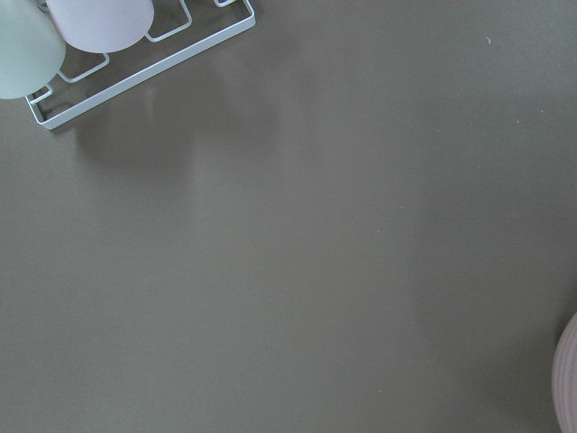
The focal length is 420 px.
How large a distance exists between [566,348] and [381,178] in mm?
191

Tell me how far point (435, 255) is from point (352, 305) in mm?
84

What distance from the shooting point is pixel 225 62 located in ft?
1.322

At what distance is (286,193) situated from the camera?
381 mm

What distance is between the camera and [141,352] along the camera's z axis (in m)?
0.362

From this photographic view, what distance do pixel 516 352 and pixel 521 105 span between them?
0.730 feet

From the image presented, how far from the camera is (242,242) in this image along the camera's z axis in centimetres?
37.5

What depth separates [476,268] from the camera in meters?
0.366

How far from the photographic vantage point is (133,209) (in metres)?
0.383

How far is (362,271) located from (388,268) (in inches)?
0.88

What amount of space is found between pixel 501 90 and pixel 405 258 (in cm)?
18.4

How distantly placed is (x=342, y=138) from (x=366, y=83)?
59 millimetres

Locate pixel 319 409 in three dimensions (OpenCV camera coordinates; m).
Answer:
(0.026, 0.159, 0.351)

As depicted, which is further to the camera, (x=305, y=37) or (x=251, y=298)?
(x=305, y=37)

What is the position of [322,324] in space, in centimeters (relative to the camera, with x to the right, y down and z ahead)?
(2.9, 9.1, 36.2)

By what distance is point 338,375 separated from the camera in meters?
0.355

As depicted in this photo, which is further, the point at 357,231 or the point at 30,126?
the point at 30,126

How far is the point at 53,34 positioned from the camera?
0.308m

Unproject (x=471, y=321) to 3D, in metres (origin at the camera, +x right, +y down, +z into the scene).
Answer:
(0.157, 0.088, 0.359)

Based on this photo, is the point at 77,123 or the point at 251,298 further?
the point at 77,123

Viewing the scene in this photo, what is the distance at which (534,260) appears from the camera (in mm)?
365
